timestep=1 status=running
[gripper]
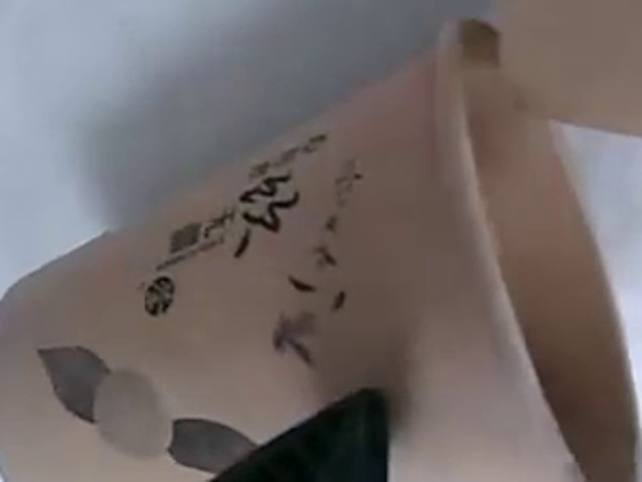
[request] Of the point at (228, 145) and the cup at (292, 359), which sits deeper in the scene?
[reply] the point at (228, 145)
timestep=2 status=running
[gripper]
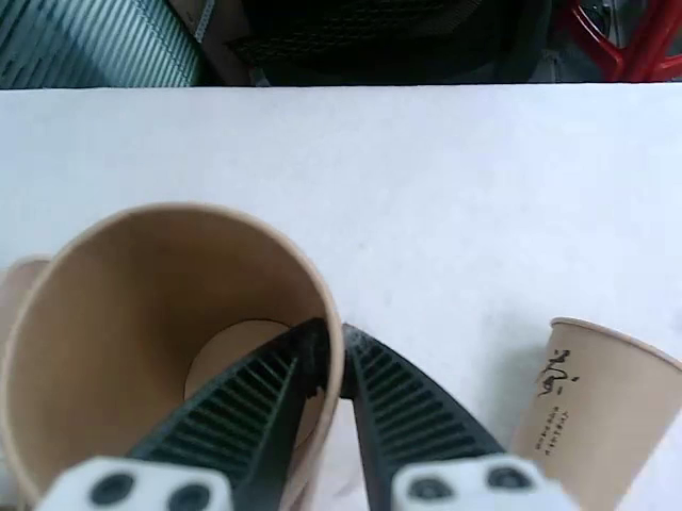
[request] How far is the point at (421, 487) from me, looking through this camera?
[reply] about 7 centimeters
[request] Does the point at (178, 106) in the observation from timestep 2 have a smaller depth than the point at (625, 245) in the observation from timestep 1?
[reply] no
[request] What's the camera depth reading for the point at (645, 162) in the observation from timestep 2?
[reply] about 35 centimeters
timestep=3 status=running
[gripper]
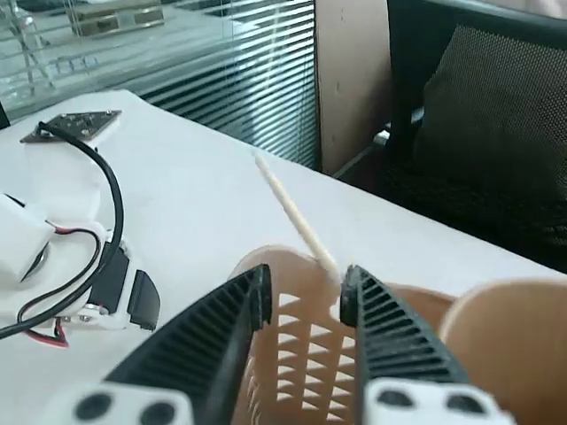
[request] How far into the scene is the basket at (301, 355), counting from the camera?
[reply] about 24 centimeters
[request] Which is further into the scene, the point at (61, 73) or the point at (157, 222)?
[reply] the point at (61, 73)
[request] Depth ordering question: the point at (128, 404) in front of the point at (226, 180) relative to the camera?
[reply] yes
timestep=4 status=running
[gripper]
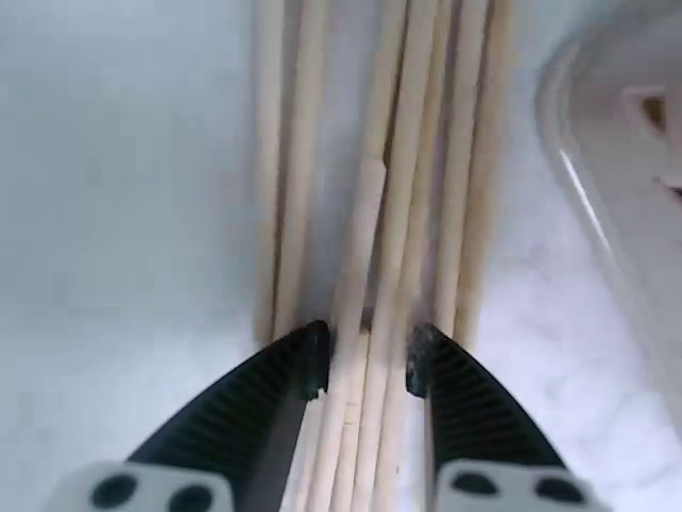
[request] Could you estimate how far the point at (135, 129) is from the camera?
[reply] about 13 centimeters
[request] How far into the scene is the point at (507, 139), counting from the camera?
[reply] about 14 centimeters
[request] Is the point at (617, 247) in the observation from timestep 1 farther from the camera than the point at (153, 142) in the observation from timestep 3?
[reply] no
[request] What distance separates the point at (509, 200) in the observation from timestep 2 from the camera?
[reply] about 36 centimeters
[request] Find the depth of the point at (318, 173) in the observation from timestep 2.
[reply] about 40 centimeters
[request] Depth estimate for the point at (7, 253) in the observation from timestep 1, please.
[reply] about 22 centimeters
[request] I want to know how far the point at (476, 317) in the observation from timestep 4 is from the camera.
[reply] about 15 centimeters
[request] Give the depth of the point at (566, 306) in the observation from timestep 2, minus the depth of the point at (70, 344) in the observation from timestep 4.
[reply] 18 centimeters
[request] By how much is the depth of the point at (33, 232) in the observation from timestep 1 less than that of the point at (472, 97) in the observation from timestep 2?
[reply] 18 centimeters
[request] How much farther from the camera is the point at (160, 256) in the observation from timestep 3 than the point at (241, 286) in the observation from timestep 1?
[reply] 26 centimeters
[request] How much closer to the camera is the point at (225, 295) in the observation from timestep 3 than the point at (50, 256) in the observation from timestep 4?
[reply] 3 centimeters
